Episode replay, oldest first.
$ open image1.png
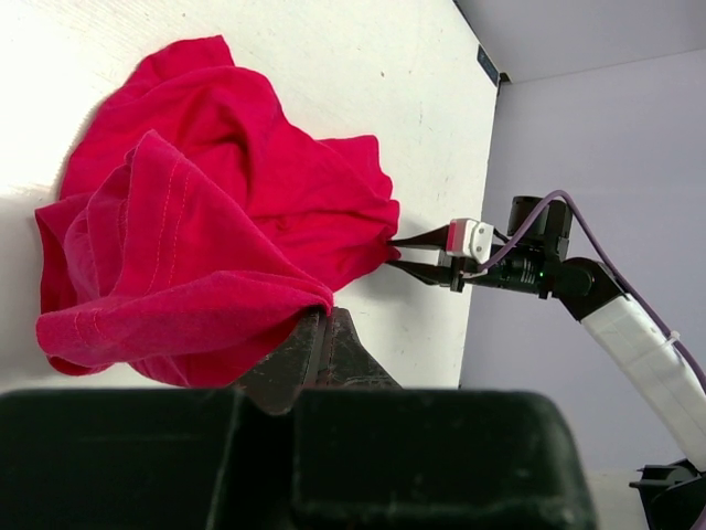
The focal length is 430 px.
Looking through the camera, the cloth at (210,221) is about 18 centimeters away.
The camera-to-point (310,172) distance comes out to 46 centimeters.
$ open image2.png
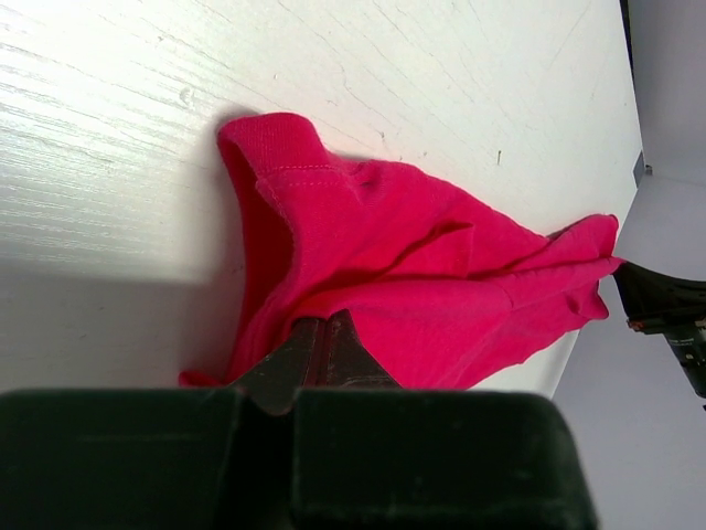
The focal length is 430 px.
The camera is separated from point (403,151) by 20 centimeters.
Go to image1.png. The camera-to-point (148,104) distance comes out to 33 centimeters.
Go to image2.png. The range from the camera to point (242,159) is 14 centimeters.
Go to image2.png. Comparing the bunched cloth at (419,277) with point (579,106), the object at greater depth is point (579,106).
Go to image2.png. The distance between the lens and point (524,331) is 43 centimeters.
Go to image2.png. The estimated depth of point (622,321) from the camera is 78 centimeters.
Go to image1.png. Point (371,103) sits 57 centimeters from the camera.
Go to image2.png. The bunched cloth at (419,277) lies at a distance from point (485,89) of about 11 centimeters.
